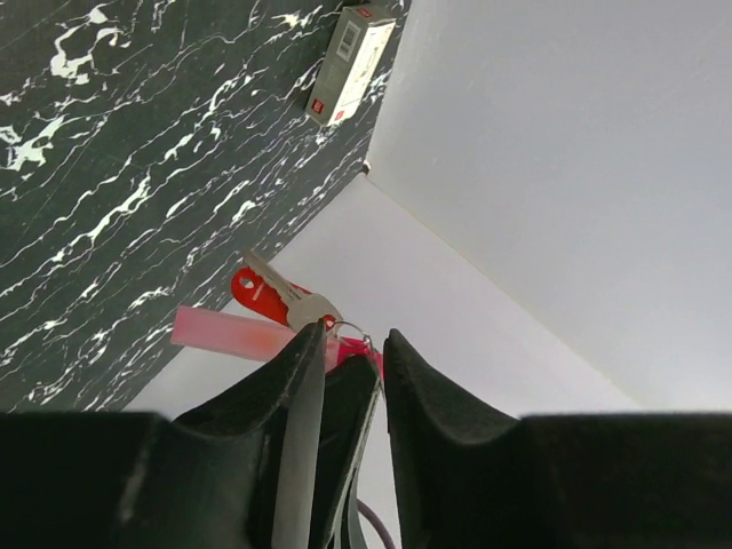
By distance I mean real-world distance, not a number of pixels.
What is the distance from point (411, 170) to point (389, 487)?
1.787ft

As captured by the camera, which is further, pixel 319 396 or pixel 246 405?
pixel 319 396

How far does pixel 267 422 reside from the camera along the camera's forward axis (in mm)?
70

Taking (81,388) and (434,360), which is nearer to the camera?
(81,388)

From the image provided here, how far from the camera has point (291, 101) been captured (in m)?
0.444

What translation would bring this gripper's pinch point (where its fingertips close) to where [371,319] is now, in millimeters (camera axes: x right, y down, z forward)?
(26, 58, 668)

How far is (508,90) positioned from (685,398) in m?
0.627

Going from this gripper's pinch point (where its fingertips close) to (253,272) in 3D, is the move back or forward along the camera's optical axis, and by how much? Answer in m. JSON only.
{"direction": "forward", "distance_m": 0.050}

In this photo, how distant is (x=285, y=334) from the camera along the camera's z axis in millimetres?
202

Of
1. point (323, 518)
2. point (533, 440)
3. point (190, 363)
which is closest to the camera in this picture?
point (533, 440)

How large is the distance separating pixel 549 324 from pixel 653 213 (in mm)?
351

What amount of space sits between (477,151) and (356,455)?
0.588 meters

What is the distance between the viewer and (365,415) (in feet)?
0.623

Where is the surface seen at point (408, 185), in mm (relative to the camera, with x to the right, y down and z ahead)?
(97, -174, 853)

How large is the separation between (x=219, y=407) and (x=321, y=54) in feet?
1.395

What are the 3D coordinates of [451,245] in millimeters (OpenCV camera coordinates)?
(187, -64, 899)

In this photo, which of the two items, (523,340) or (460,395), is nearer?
(460,395)

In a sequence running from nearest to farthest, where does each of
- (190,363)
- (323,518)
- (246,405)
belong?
(246,405) → (323,518) → (190,363)

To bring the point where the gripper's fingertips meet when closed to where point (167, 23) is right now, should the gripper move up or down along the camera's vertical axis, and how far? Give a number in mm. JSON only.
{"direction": "up", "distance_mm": 167}

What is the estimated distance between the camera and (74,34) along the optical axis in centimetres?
21.8

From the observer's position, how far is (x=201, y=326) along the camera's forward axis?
20.5 cm

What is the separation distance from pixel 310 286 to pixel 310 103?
40.0 centimetres

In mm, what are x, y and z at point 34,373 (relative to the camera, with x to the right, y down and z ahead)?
(-286, 85, 393)

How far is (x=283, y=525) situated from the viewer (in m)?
0.075

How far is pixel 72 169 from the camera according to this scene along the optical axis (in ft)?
0.899

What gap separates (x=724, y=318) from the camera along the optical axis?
0.613 m

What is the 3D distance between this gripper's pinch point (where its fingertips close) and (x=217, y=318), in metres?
0.084
